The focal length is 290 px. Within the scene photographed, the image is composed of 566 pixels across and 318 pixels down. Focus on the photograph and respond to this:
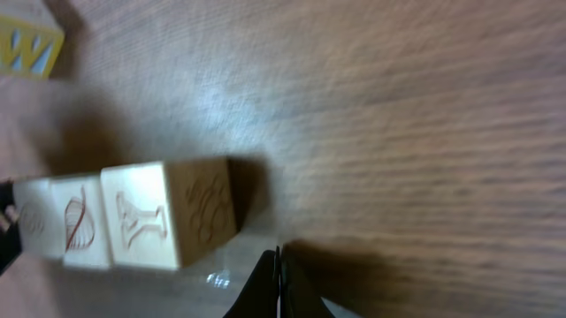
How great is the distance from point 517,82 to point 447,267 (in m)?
0.050

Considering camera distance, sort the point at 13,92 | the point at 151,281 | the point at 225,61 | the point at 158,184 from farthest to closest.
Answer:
1. the point at 13,92
2. the point at 151,281
3. the point at 225,61
4. the point at 158,184

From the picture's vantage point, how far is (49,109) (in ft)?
0.501

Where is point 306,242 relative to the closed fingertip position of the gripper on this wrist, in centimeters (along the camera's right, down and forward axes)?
(0.9, -0.7, 0.1)

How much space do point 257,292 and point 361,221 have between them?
0.127ft

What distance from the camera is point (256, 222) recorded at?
103mm

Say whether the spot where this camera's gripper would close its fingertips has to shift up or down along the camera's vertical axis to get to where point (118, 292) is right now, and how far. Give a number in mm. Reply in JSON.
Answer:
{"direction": "down", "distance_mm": 33}

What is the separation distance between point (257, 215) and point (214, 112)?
0.041m

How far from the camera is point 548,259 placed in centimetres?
6.8

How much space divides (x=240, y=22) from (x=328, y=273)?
0.292ft

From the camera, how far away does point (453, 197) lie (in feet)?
0.248

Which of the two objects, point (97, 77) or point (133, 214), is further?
point (97, 77)

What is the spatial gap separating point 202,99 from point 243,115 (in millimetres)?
19

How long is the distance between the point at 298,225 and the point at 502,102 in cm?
6.6

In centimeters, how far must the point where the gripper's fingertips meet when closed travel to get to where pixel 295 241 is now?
0.9

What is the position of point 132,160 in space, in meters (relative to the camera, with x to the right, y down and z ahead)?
(-0.066, 0.001, 0.128)

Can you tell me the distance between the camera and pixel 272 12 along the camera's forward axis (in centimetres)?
9.2

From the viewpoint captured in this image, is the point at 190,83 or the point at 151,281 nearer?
the point at 190,83

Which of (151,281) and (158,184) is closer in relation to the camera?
(158,184)

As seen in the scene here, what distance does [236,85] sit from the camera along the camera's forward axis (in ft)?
0.331

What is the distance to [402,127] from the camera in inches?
3.13

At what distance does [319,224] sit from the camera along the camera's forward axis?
0.093 meters

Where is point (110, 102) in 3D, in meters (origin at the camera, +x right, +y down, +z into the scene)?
(-0.077, -0.026, 0.131)

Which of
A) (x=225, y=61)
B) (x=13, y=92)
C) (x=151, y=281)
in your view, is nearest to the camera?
(x=225, y=61)

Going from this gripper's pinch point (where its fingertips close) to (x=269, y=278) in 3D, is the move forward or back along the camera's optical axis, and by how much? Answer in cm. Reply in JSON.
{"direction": "back", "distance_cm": 2.3}

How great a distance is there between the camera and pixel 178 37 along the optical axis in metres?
0.110

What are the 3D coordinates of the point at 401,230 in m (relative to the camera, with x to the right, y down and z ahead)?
(0.035, 0.021, 0.082)
